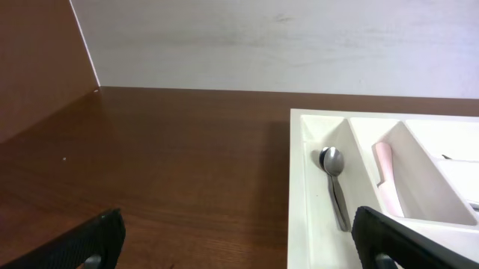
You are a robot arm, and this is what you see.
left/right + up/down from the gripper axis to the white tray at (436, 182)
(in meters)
right 0.238 / down 0.107
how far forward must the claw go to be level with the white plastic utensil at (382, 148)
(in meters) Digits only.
0.268
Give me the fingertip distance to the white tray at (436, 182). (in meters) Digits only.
0.309
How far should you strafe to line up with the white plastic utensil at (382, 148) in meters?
right 0.227
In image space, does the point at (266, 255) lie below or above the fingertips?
below
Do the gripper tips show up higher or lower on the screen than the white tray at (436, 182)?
lower
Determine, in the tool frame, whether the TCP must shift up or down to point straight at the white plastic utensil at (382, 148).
down
